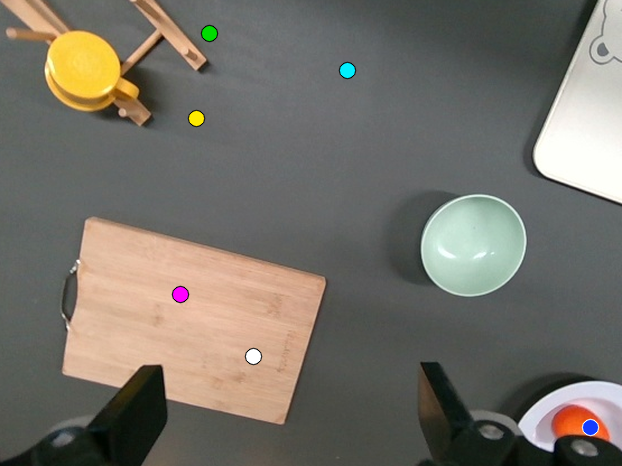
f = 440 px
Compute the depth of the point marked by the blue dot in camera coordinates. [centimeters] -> 62.1 centimetres
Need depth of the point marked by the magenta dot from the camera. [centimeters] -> 60.4 centimetres
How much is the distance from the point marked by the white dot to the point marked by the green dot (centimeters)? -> 43.8 centimetres
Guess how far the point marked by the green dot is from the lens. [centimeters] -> 53.6 centimetres
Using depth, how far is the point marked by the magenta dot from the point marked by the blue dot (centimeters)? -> 61.8 centimetres
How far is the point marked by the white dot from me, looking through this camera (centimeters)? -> 62.7 centimetres
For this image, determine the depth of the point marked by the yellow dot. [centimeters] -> 56.0 centimetres
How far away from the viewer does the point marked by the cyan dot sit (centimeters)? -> 54.7 centimetres
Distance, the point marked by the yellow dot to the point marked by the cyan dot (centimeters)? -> 20.3 centimetres
